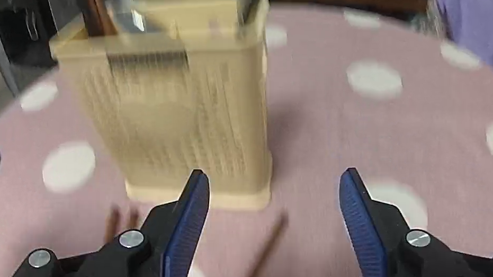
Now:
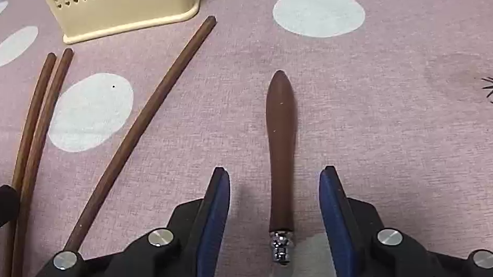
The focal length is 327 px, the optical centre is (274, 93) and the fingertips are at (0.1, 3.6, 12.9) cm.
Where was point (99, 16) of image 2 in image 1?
[166, 182]
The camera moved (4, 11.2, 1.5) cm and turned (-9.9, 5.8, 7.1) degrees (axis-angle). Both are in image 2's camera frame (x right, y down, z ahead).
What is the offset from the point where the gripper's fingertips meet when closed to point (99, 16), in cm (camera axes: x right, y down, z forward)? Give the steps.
In image 1: (166, 182)
Lens distortion: too large to triangulate
Depth ≈ 24.4 cm
Right of the camera ≈ -14.9 cm
Down from the camera ≈ -6.6 cm
Offset = (right, down, depth) − fingertips = (-14.9, -6.6, 24.4) − (0.1, 3.6, 12.9) = (-15.0, -10.2, 11.5) cm
If I closed now, would that point be between the fingertips? no
